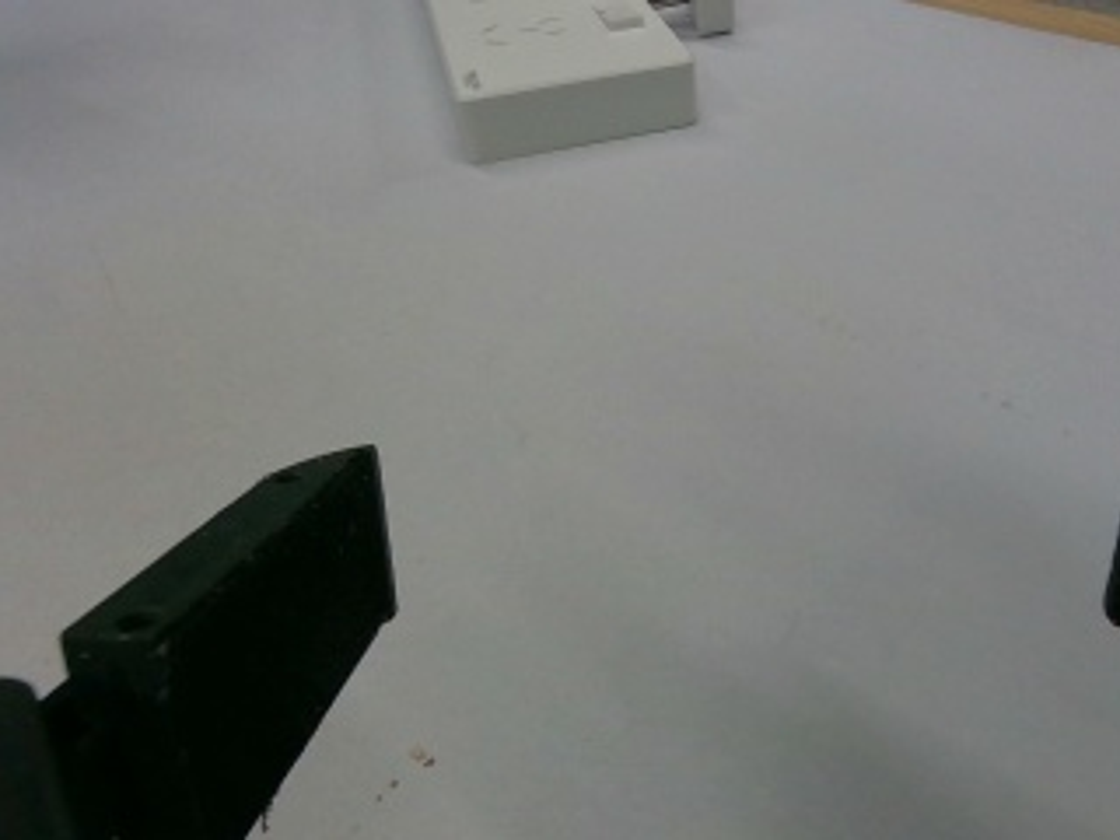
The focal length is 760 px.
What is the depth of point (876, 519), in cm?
16.5
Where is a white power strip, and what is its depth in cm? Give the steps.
Position in the image: (568, 68)
Edge pixels: (450, 83), (677, 41)
Size in pixels = √((677 - 450)² + (83 - 41)²) = 231 px
True size ≈ 8.3 cm
Depth = focal length · true size / size in pixels = 760 · 8.3 / 231 = 27.3 cm
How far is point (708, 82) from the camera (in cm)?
31.2
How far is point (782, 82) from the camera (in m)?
0.310
